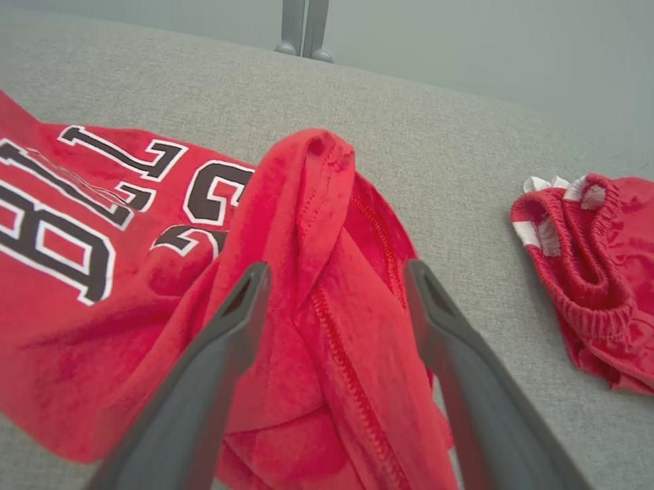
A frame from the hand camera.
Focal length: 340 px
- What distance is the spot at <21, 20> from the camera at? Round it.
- I'd say 29 cm.
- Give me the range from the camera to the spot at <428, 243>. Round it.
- Close to 22 cm.
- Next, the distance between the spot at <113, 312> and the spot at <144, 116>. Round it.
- About 17 cm apart.
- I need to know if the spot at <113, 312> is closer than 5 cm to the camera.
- no
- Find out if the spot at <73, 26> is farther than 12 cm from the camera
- yes
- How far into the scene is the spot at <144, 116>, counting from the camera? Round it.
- I'd estimate 23 cm.
